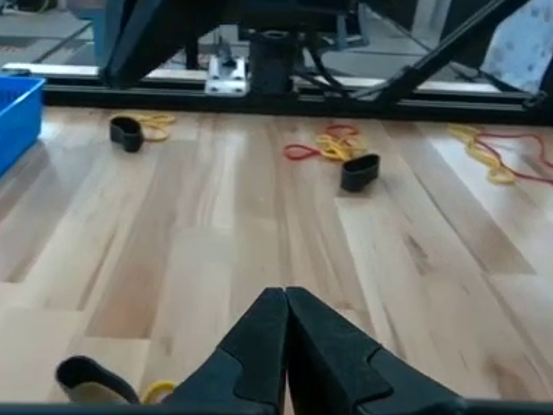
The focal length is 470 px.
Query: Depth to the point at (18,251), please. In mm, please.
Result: The camera sees the point at (18,251) at a depth of 318 millimetres.
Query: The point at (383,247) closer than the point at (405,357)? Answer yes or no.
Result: No
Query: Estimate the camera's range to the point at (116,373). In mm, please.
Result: Relative to the camera, the point at (116,373) sits at a depth of 237 millimetres.
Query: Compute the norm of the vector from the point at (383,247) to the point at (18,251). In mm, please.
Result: Going straight from the point at (383,247) to the point at (18,251) covers 266 millimetres.
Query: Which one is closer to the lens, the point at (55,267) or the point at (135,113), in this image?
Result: Measured from the camera, the closer of the point at (55,267) and the point at (135,113) is the point at (55,267).
